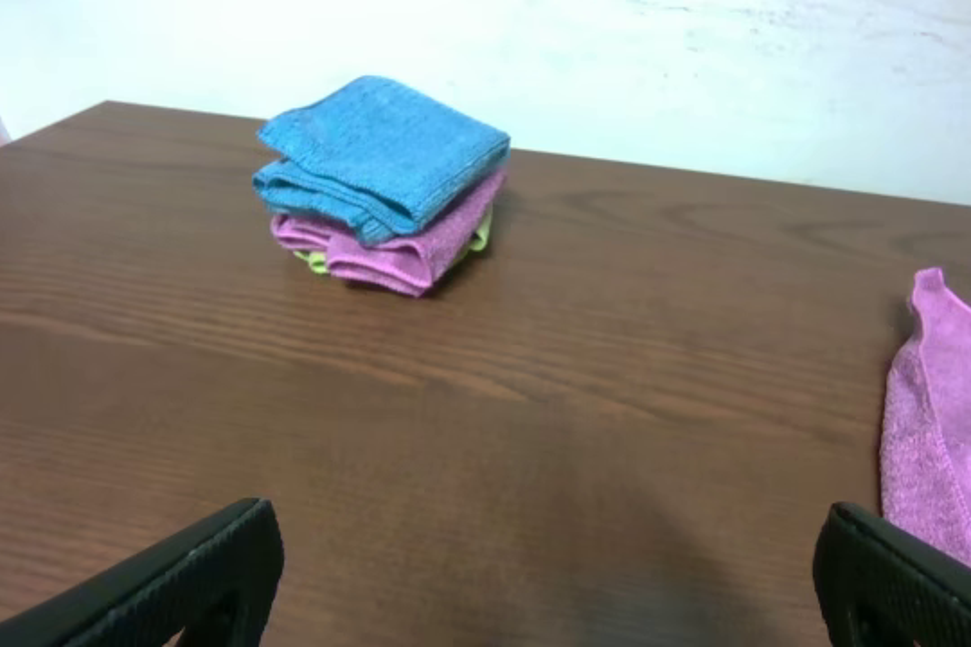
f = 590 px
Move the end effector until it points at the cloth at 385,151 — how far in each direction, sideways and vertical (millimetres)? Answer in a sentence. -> To aim the arm at the cloth at 385,151, jog it 103 millimetres left and 6 millimetres up.
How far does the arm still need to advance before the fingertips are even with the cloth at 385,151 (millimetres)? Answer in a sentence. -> The forward offset of the cloth at 385,151 from the gripper's fingertips along the approach axis is 318 millimetres.
